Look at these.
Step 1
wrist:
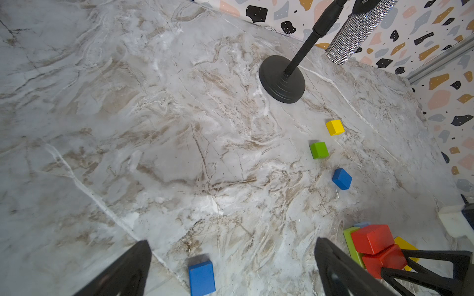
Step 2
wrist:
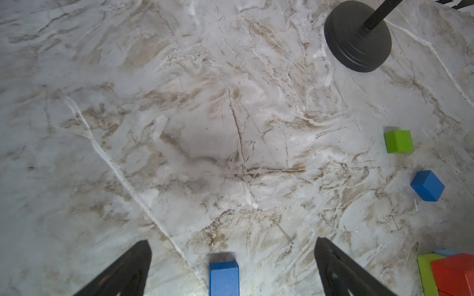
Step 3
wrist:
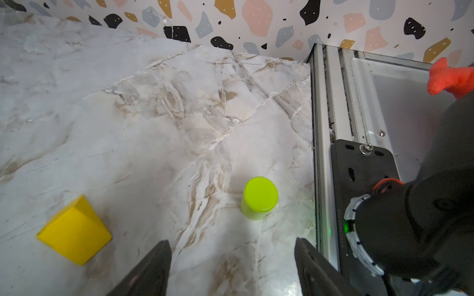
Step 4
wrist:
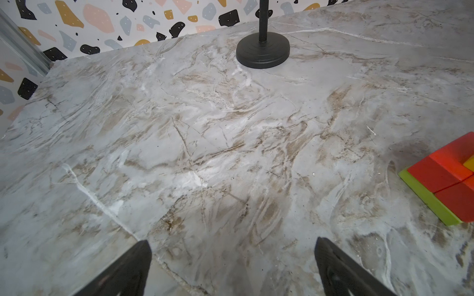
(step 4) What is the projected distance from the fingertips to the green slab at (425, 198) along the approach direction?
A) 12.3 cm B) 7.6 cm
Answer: B
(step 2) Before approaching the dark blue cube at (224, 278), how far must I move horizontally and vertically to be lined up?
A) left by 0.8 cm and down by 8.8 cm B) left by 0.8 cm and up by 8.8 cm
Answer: A
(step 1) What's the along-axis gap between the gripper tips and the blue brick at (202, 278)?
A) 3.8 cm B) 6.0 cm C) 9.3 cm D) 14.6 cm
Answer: B
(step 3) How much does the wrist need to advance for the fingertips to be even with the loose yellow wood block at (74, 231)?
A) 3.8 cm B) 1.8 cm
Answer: A
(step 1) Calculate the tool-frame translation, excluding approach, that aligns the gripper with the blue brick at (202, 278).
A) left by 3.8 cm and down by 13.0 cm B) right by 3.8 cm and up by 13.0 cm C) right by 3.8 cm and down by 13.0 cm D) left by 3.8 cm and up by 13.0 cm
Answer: A
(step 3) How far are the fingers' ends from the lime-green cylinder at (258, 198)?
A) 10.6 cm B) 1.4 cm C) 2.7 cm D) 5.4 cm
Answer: D
